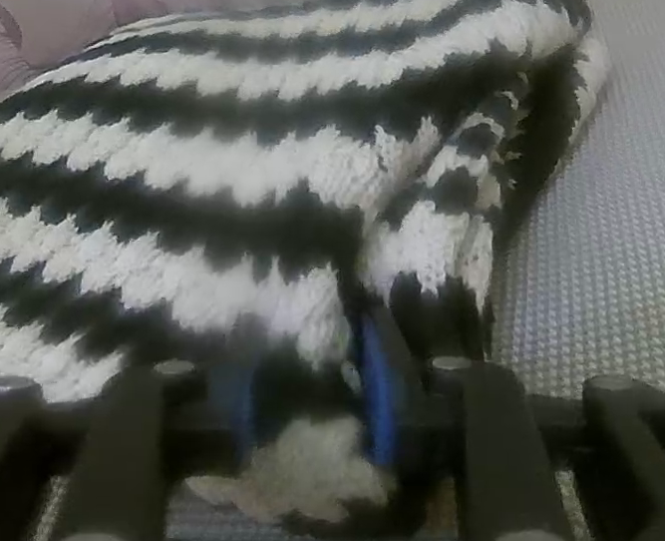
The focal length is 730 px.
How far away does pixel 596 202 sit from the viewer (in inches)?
8.39

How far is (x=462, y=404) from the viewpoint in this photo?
0.09m

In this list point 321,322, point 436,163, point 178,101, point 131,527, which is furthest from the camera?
point 178,101

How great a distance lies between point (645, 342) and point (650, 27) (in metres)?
0.18

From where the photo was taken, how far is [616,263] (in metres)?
0.19

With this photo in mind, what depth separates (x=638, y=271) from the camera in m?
0.18

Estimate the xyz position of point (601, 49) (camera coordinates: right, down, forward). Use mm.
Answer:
(100, -79, 256)

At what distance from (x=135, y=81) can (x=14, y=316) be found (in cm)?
8.7

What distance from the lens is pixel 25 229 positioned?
0.20 meters

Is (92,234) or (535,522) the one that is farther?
(92,234)

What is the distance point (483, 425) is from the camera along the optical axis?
81 mm

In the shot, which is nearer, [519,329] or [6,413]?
[6,413]

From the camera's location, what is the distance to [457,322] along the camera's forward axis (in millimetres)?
146

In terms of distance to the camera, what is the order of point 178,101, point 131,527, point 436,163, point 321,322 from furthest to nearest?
point 178,101 → point 436,163 → point 321,322 → point 131,527

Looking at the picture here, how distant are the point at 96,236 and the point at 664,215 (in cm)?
15.3

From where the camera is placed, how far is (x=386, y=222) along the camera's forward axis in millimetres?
157

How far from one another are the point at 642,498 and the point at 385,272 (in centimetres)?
8.8

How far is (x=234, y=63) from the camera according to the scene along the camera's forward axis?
0.711 ft

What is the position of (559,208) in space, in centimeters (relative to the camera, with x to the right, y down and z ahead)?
(6.8, -1.7, 21.8)

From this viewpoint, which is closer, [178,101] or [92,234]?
[92,234]

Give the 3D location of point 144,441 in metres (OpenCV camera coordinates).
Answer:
(-0.020, 0.019, 0.077)

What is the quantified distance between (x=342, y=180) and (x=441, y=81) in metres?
0.04

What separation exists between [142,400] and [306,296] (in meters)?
0.06
